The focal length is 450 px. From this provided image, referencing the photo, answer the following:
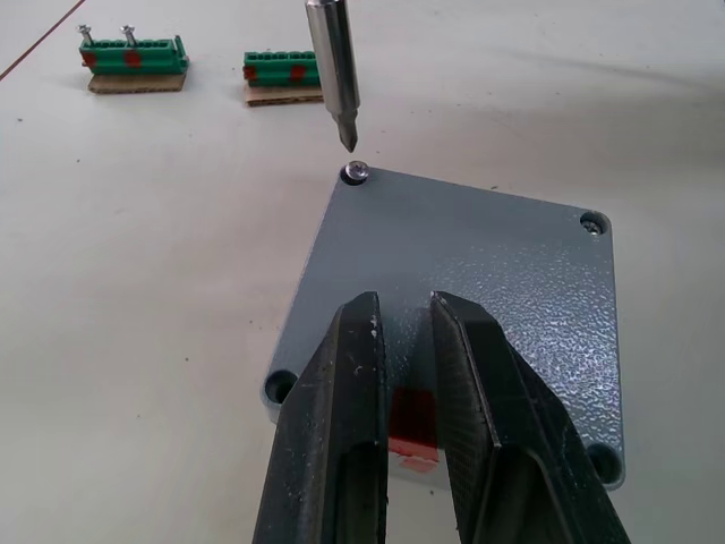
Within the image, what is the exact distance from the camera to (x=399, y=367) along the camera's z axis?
0.314 ft

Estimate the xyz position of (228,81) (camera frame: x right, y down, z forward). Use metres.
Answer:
(-0.072, -0.101, 0.235)

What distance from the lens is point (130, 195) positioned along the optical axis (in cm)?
19.3

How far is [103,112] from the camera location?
219 mm

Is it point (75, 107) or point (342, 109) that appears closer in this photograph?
point (342, 109)

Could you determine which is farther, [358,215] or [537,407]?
[358,215]

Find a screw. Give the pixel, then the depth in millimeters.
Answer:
(357, 172), 124 millimeters

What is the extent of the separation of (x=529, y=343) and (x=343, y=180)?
0.211ft

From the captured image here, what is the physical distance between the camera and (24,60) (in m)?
0.24

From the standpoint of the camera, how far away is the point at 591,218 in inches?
4.76

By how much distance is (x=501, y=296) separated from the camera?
107 mm

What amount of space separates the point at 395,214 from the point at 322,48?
0.04 m

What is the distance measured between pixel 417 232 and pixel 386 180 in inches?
0.74

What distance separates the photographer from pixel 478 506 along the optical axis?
0.207 ft

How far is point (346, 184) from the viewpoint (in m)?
0.12

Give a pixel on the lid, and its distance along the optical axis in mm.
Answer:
(453, 273), 109 mm

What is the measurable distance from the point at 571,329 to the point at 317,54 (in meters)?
0.09

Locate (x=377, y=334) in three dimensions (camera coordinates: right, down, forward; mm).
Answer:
(2, 11, 77)

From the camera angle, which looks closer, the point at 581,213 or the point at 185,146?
the point at 581,213
